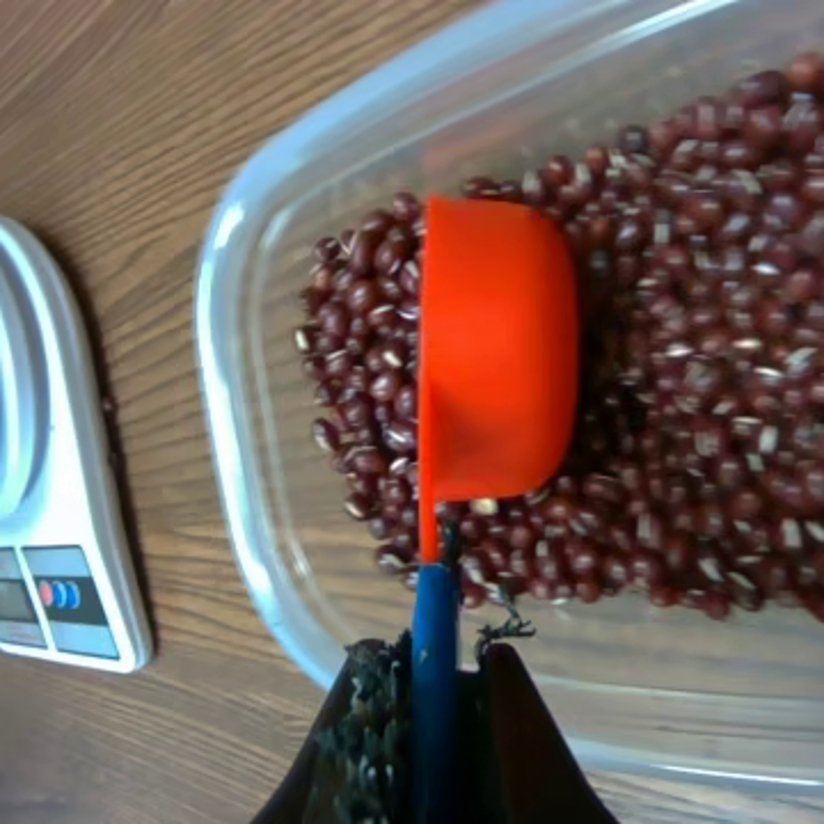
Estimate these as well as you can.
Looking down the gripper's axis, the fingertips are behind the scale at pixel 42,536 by 22 centimeters.
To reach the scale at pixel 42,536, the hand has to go left.
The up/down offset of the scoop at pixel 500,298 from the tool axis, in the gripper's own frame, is 4 centimeters up.
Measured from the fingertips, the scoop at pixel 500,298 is 6 centimeters away.
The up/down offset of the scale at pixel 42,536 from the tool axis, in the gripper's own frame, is 13 centimeters down.
